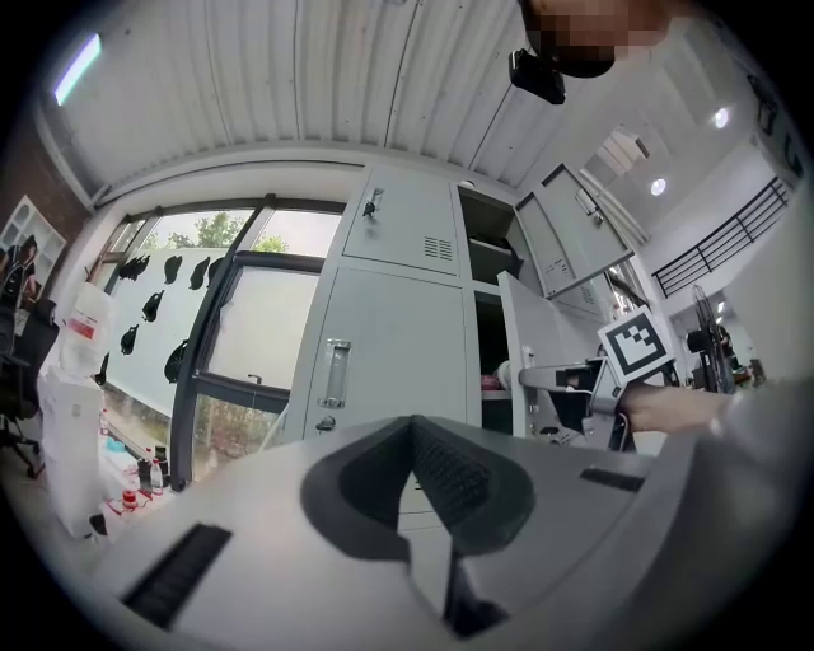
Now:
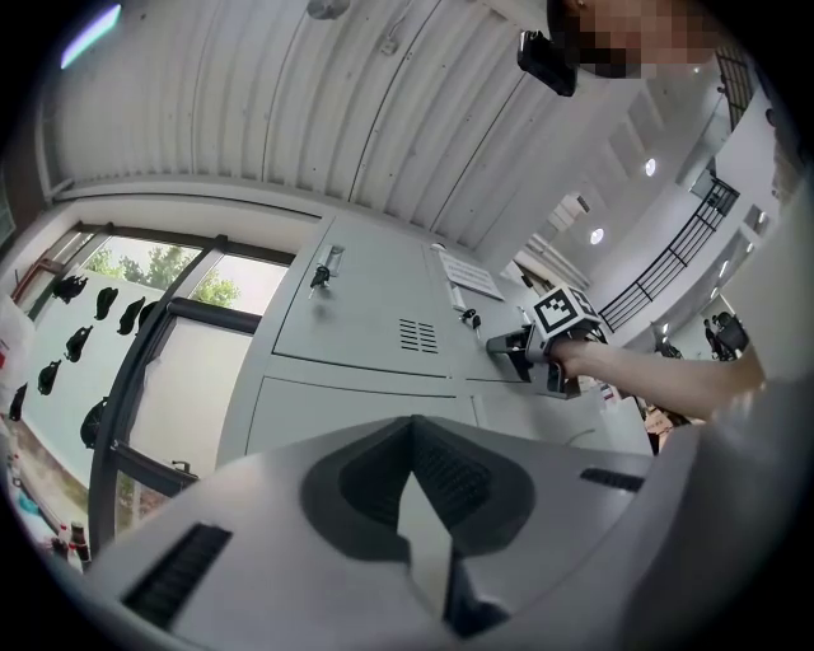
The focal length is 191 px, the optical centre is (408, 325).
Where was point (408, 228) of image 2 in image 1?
[446, 168]
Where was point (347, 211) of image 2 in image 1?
[385, 157]
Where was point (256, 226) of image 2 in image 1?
[301, 182]
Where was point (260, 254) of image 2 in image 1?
[311, 206]
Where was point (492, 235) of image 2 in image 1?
[535, 173]
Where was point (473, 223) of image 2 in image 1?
[514, 160]
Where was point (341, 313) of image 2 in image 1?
[384, 233]
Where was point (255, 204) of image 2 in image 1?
[296, 161]
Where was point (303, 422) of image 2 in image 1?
[362, 289]
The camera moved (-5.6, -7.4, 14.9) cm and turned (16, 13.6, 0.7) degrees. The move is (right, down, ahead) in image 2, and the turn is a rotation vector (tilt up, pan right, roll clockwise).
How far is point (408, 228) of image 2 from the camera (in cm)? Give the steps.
Match in image 1: (446, 168)
Lens distortion: too large to triangulate
Depth ≈ 146.0 cm
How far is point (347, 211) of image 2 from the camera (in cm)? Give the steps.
Match in image 1: (385, 157)
Lens distortion: too large to triangulate
Depth ≈ 122.3 cm
